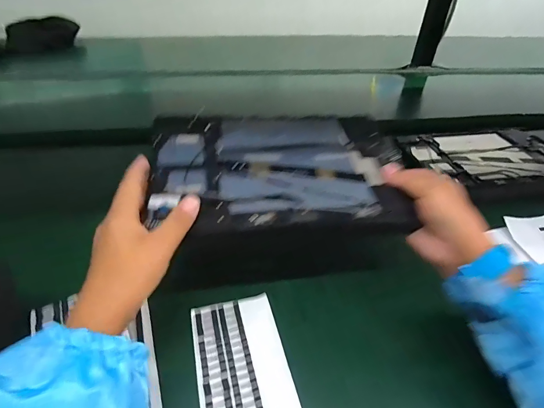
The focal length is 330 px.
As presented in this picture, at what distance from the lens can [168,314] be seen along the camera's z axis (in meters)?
0.303

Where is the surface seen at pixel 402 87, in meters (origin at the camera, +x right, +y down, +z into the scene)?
(0.379, -0.337, 0.966)

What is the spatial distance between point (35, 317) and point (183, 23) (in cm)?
162.1

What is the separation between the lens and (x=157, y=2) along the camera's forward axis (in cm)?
150.2

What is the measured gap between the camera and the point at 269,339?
288 millimetres

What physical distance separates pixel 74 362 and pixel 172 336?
0.116 meters

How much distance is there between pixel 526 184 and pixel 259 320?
41.5 centimetres

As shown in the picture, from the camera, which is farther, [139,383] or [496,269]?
[496,269]

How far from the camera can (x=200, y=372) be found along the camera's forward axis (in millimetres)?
265

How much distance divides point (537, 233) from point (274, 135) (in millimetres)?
339

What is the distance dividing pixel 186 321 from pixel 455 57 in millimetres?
2065

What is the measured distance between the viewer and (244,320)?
0.302 metres

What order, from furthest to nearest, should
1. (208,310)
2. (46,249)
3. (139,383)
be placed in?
(46,249)
(208,310)
(139,383)

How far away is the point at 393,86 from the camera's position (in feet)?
3.233

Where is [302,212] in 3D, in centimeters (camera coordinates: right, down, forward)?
(2.6, 0.7, 28.5)

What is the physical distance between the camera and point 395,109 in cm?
101.2

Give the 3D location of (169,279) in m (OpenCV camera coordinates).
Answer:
(-0.098, 0.072, 0.317)

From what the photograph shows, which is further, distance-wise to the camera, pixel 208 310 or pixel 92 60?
pixel 92 60

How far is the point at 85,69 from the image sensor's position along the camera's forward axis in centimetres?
113.1

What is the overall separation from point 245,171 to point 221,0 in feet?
5.082

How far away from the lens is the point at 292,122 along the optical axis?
15.00 inches

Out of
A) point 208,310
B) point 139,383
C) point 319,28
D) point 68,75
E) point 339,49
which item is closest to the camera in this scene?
point 139,383

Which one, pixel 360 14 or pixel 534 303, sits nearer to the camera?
pixel 534 303
